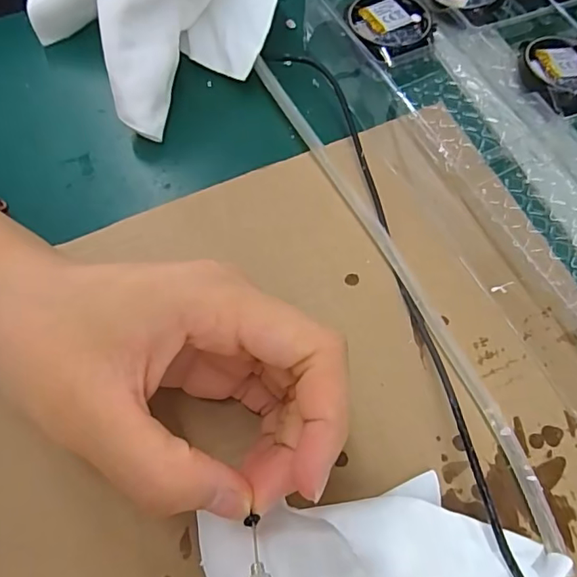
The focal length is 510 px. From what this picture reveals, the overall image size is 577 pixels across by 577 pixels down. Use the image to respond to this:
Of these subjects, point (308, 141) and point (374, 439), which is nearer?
point (374, 439)

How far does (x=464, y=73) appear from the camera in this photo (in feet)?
0.896

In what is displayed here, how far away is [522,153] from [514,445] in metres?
0.144

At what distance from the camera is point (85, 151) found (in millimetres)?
260

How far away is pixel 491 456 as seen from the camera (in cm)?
18.7

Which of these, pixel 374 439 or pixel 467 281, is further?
pixel 467 281

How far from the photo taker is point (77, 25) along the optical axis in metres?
0.286

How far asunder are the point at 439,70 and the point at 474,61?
22 millimetres

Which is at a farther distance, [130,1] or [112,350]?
[130,1]

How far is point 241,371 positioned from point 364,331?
0.201 feet

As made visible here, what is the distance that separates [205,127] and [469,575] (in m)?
0.233

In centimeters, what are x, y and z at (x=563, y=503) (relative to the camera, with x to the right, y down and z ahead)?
(10.1, 7.9, 17.8)

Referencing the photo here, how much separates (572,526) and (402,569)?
0.071 metres

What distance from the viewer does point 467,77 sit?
272 mm

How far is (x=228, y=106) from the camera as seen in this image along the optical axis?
275 millimetres

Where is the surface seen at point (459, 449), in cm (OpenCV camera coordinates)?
(6.5, 6.2, 18.8)

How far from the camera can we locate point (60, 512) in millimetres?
186

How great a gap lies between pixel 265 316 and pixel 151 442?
0.045m

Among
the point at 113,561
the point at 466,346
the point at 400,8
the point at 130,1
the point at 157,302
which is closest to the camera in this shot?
the point at 157,302

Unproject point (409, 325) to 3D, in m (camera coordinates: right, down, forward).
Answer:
(0.051, 0.016, 0.210)

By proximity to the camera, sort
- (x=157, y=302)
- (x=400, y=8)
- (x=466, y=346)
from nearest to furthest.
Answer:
1. (x=157, y=302)
2. (x=466, y=346)
3. (x=400, y=8)

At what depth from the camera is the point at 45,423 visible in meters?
0.141

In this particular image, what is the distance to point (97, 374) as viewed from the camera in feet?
0.467
